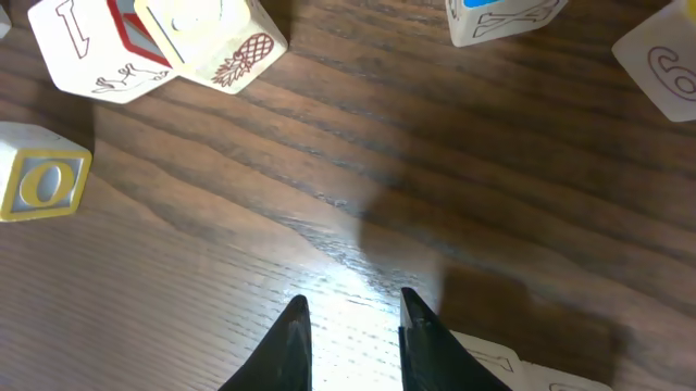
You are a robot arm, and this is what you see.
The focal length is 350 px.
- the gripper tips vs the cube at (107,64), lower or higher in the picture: lower
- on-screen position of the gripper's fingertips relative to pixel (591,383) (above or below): above
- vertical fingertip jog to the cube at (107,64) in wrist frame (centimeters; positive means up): 6
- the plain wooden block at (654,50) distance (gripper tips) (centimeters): 11
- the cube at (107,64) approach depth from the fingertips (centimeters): 5
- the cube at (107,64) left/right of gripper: left
